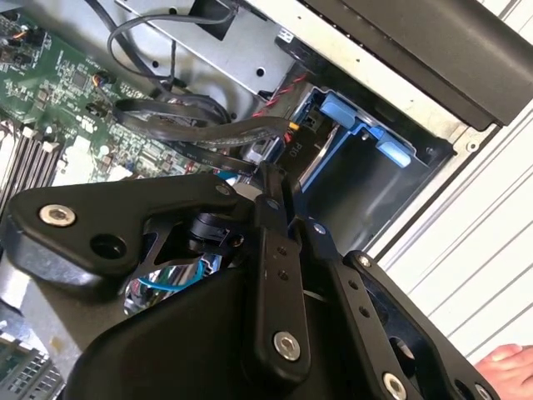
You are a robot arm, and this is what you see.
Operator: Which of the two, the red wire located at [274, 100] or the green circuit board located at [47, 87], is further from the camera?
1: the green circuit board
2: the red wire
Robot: 1
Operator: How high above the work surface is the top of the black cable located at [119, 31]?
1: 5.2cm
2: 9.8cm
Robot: 2
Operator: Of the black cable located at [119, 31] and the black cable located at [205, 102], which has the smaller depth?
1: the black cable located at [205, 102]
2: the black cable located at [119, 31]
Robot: 2
